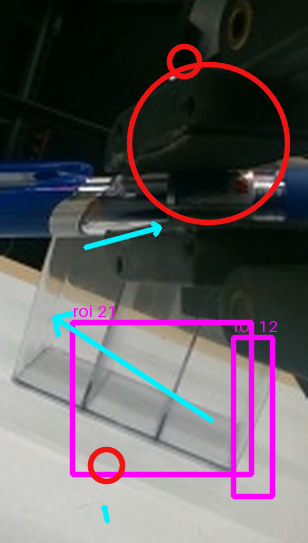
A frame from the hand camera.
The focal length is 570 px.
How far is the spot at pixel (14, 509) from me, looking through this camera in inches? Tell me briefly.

The depth is 8.5 inches.

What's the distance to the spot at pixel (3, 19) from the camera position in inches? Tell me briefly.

73.6 inches from the camera.

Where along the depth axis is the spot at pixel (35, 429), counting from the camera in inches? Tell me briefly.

Looks like 10.6 inches.

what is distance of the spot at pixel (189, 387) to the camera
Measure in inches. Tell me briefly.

11.3 inches from the camera.

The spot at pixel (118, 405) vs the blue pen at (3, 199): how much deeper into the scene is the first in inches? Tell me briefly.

Just about 8.1 inches.

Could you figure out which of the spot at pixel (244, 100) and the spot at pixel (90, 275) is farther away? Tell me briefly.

The spot at pixel (90, 275) sits farther back.

